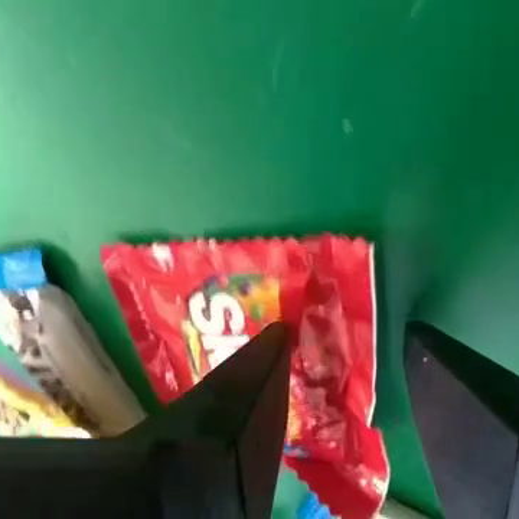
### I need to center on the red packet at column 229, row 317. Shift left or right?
left

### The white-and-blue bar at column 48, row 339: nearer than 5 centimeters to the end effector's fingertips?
nope

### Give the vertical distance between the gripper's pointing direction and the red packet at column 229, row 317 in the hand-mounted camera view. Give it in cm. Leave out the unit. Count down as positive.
-0.6

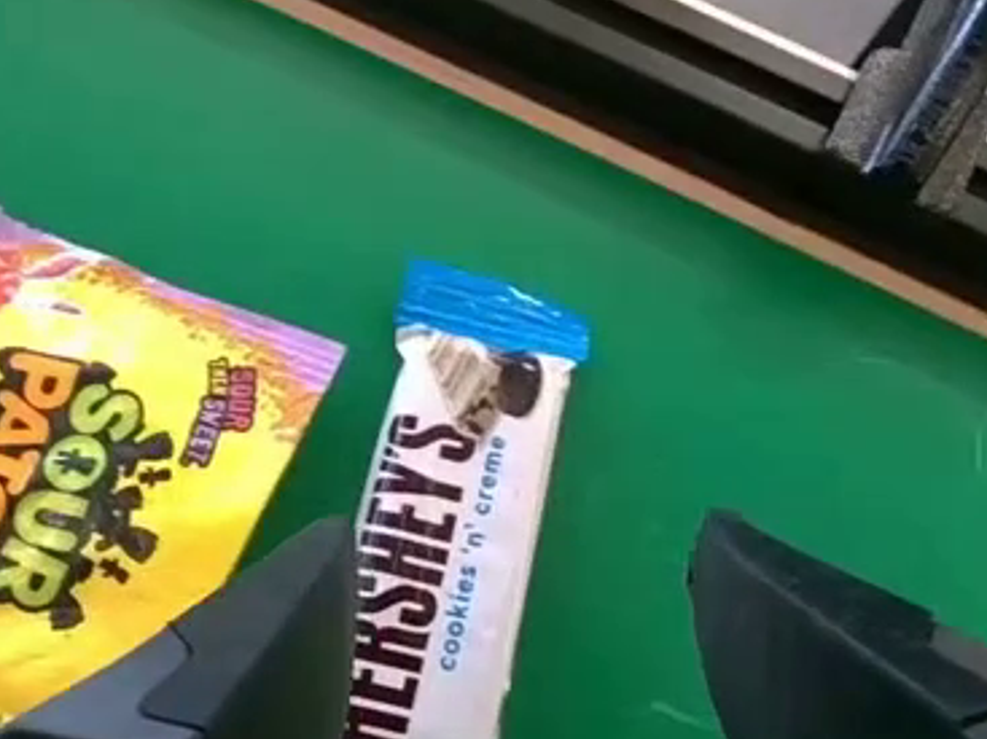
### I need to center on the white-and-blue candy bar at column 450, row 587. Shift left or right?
left

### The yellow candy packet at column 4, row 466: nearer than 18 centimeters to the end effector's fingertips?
yep

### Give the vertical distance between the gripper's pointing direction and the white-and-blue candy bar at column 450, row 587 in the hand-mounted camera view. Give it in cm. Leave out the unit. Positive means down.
1.8

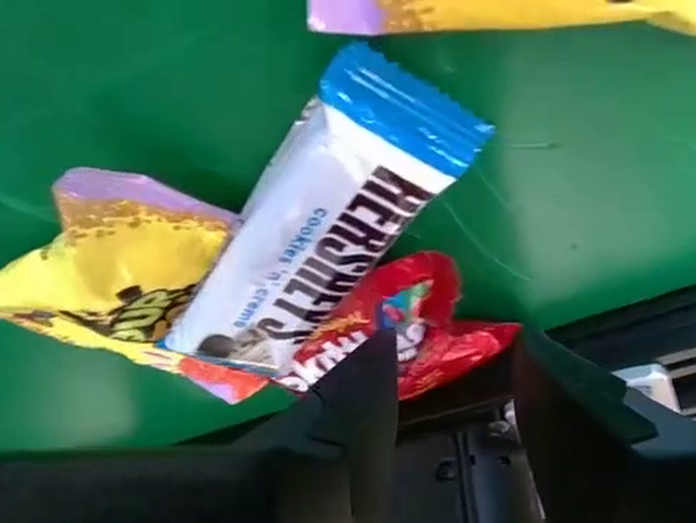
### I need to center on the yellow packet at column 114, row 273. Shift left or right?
left

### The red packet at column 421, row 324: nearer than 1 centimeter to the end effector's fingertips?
nope

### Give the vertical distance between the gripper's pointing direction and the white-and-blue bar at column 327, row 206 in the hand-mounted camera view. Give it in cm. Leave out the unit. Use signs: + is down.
-3.4

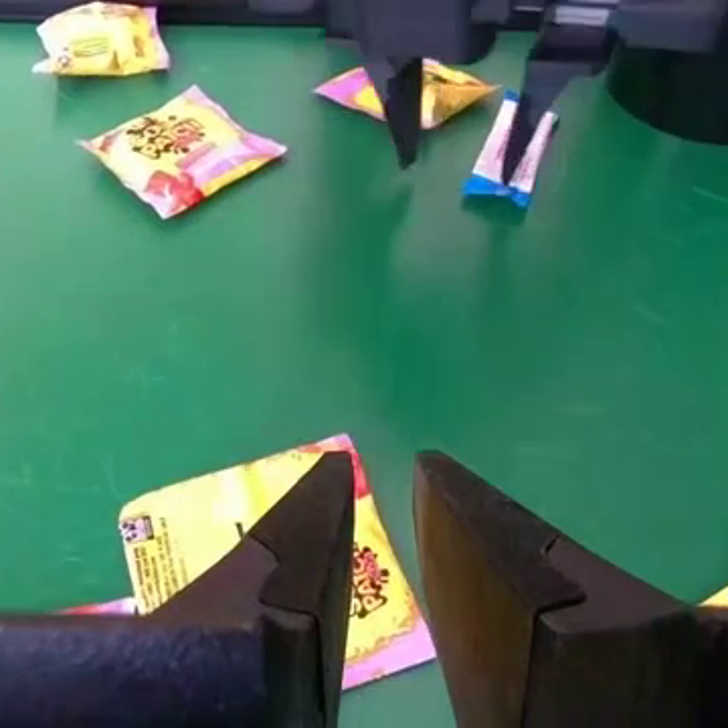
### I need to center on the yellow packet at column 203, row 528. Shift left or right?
left

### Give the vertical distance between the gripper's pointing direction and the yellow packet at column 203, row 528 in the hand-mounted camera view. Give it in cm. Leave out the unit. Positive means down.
6.7

